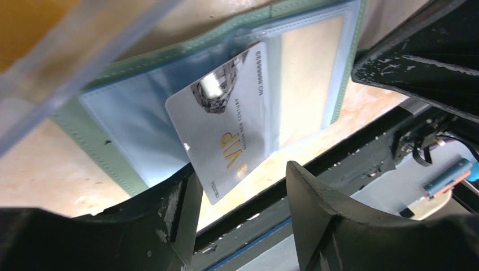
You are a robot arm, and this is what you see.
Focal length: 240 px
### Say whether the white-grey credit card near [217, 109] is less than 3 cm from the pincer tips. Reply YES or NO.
NO

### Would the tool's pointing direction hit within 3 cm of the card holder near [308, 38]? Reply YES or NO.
NO

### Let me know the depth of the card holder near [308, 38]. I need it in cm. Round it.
13

